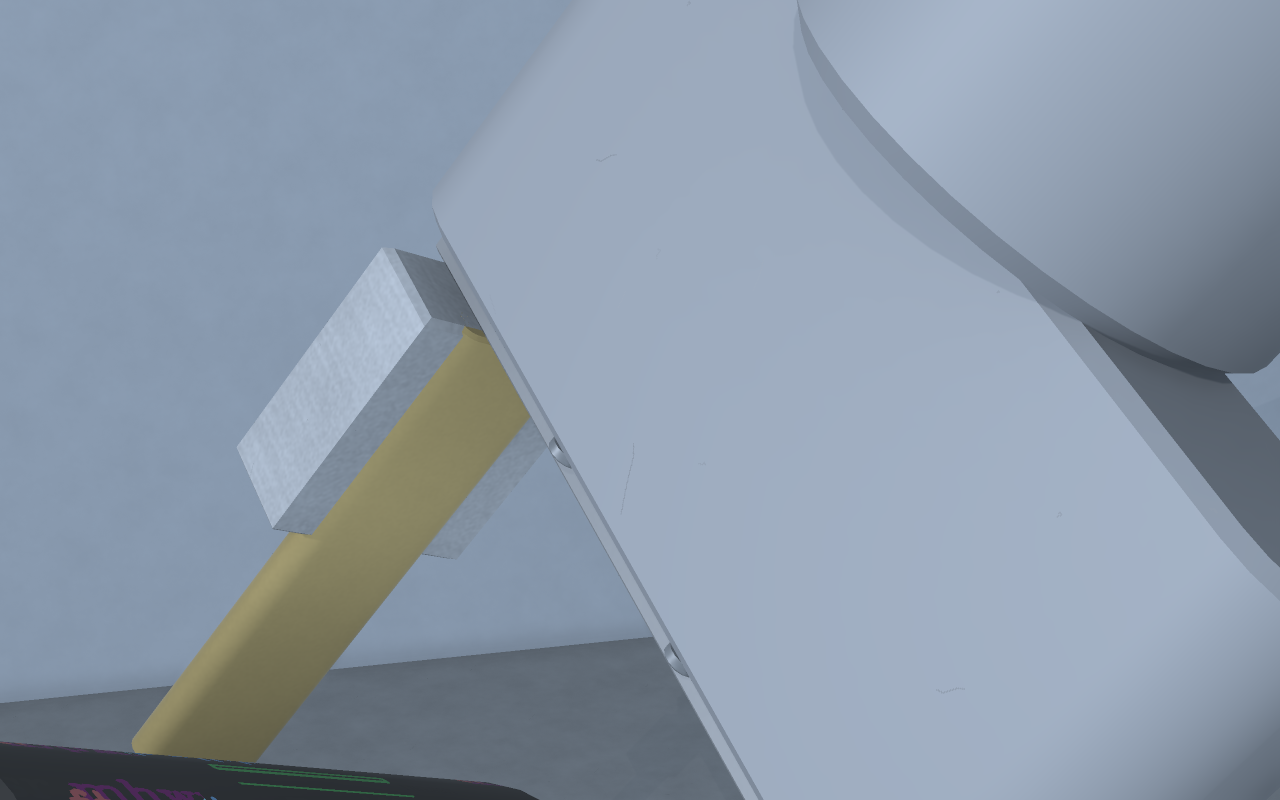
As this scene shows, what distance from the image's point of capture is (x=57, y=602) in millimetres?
3286

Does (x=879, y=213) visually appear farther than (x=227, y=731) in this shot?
No

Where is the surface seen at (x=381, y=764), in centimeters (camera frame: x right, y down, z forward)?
(-34.3, 48.4, 313.5)

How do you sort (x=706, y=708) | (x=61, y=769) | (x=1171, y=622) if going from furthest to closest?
(x=61, y=769) → (x=706, y=708) → (x=1171, y=622)

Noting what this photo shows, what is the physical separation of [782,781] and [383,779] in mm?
107

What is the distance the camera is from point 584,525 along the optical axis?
11.270 ft

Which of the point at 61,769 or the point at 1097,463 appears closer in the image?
the point at 1097,463

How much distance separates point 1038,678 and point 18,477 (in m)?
3.11

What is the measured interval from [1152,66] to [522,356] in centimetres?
10.0

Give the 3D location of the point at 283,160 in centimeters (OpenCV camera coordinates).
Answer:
(-47.8, -32.1, 316.5)

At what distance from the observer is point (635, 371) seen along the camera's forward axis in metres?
0.28

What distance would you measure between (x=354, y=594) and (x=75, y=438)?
2.97 meters

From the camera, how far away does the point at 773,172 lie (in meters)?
0.27

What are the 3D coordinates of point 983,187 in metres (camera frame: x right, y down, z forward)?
(0.034, -0.021, 0.232)

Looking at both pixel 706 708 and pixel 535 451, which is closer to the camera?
pixel 706 708

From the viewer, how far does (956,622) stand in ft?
0.79

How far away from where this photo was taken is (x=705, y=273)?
0.28m

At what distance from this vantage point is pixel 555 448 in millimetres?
291

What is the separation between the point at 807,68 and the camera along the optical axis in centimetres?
27.0

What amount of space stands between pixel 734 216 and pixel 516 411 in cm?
6.5

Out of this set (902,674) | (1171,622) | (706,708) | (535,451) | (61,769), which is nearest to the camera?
(1171,622)

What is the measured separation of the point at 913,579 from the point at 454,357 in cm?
9.0

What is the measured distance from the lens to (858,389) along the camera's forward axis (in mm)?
256
